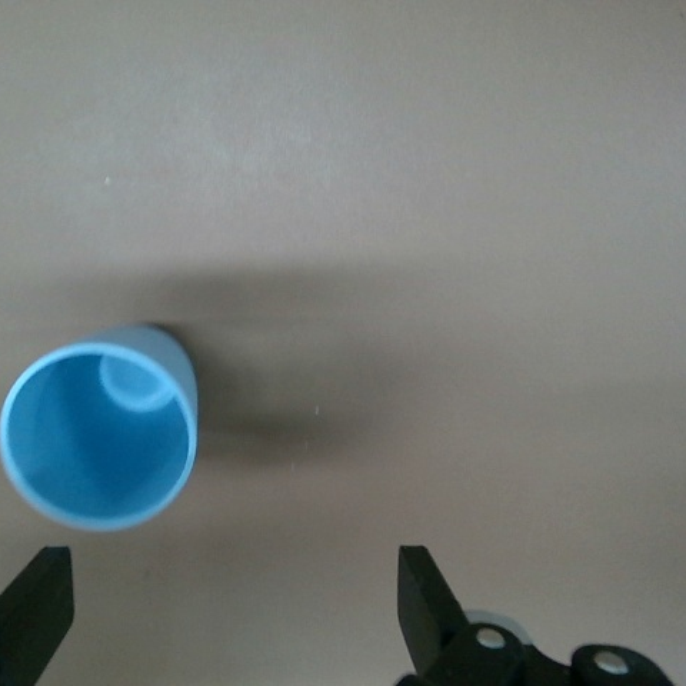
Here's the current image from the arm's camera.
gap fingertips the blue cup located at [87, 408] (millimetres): 168
